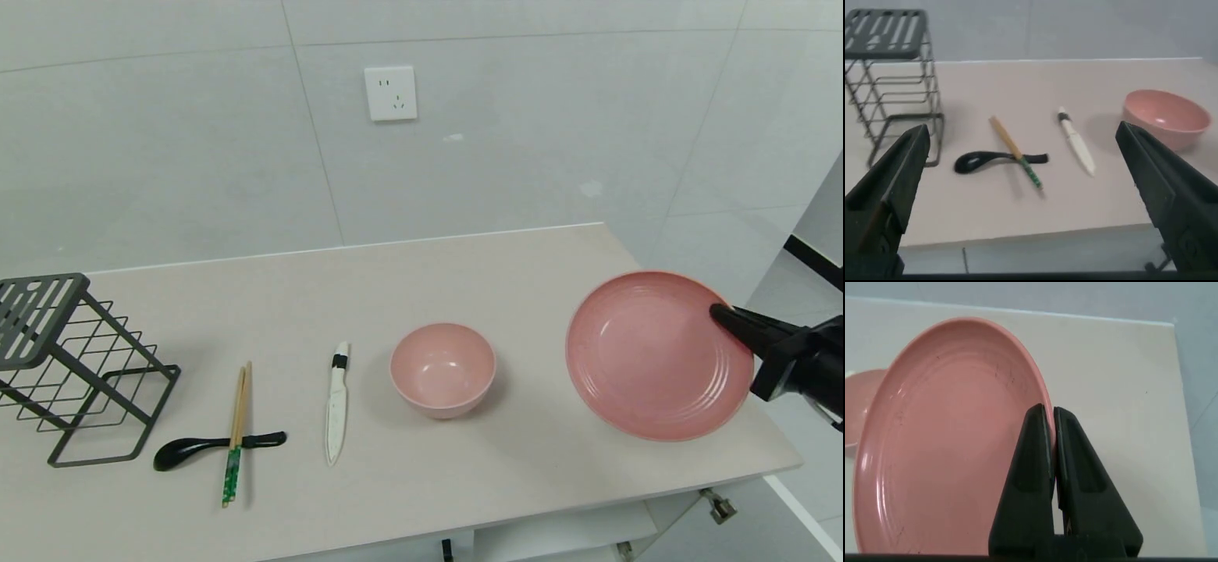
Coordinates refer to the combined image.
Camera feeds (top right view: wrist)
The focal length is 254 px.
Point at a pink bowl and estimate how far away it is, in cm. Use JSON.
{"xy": [1167, 117], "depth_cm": 52.5}
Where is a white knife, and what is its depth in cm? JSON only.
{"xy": [1076, 140], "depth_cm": 48.6}
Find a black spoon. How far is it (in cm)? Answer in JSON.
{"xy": [970, 162], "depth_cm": 40.6}
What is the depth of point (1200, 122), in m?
0.47
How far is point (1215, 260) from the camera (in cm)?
6.7
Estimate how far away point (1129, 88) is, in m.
0.69
